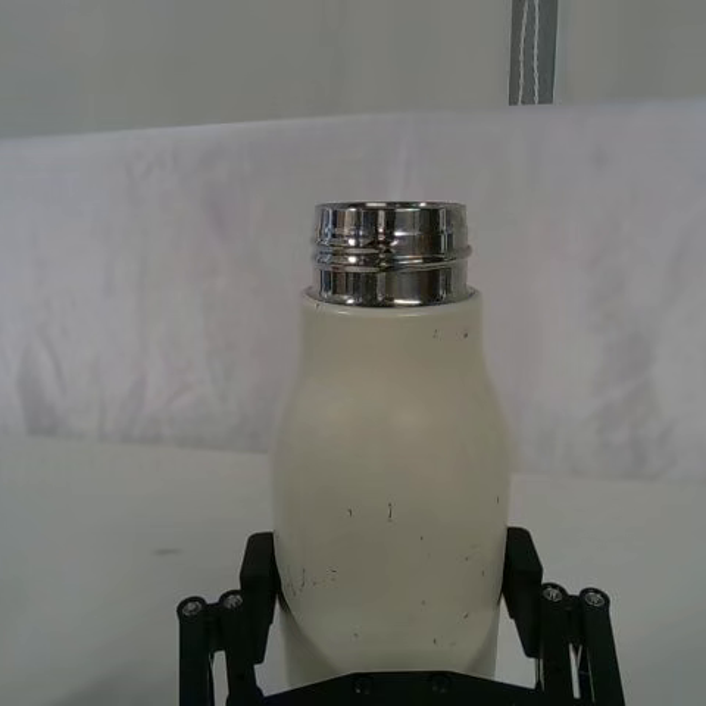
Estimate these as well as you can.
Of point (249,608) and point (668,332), point (249,608) is higher.
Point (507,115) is 29.8 cm above the tabletop.
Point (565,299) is 14.2 cm above the tabletop.
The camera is 23.0 cm above the tabletop.
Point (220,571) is 0.0 cm above the tabletop.
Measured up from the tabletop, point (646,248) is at 18.7 cm.
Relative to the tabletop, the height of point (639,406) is 4.5 cm.
